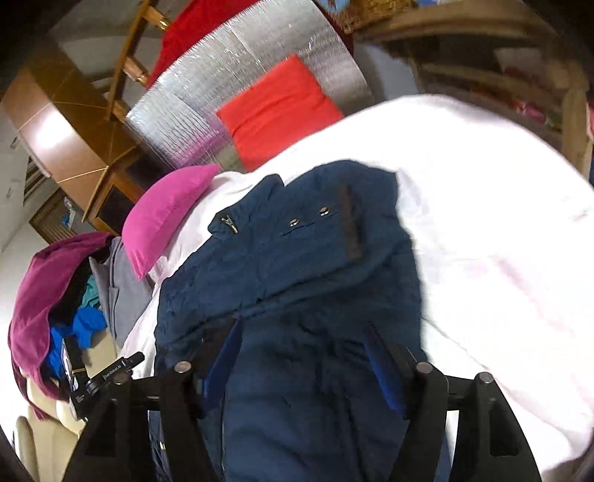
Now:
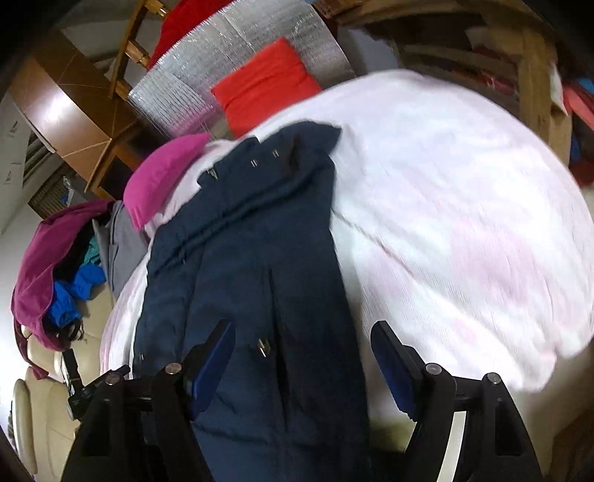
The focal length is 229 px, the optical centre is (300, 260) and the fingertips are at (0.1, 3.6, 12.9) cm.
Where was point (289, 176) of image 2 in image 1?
[357, 259]
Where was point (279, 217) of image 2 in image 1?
[346, 317]
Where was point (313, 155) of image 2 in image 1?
[386, 225]
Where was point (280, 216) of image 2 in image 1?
[348, 315]
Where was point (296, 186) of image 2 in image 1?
[368, 274]
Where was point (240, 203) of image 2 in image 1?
[283, 288]
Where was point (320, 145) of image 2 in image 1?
[388, 207]
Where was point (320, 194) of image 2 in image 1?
[404, 288]
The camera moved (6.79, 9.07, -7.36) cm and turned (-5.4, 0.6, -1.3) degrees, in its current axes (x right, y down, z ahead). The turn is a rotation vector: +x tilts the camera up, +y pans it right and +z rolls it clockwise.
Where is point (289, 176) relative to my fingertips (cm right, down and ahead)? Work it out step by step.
Match in image 1: (357, 259)
Lens distortion: small
Without the rotation = (357, 259) rotated by (5.4, -0.6, 1.3) degrees = (355, 239)
Parallax in x = 355 - 289 = 66 px
Pixels from centre = 355 - 300 = 55 px
Depth = (focal length · move right - pixels from centre · move ahead) / parallax = (229 · 6.79 - 55 · (-7.36)) / 66 = (1554.91 - (-404.8)) / 66 = 1959.71 / 66 = 29.7 cm
Right of the camera ≈ -1.6 cm
Down from the camera ≈ -11.6 cm
Offset = (right, down, depth) - fingertips = (-1.6, -11.6, 29.7) - (0.1, 3.6, 12.9) = (-1.7, -15.2, 16.8) cm
Between the fingers? no
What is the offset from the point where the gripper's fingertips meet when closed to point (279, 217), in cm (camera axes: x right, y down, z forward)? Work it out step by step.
Match in image 1: (346, 317)
Lens distortion: small
Without the rotation = (346, 317) rotated by (5.4, -0.6, 1.3) degrees = (342, 295)
Parallax in y = 295 - 217 = 78 px
Pixels from centre = 295 - 260 = 35 px
Depth = (focal length · move down - pixels from centre · move ahead) / parallax = (229 · 9.07 - 35 · (-7.36)) / 78 = (2077.03 - (-257.6)) / 78 = 2334.63 / 78 = 29.9 cm
Right of the camera = (x - centre x) · depth / focal length = (279 - 300) · 29.9 / 229 = -2.7 cm
Down from the camera = (y - centre y) · depth / focal length = (217 - 260) · 29.9 / 229 = -5.6 cm
Offset = (right, down, depth) - fingertips = (-2.7, -5.6, 29.9) - (0.1, 3.6, 12.9) = (-2.8, -9.2, 17.0) cm
Between the fingers? no
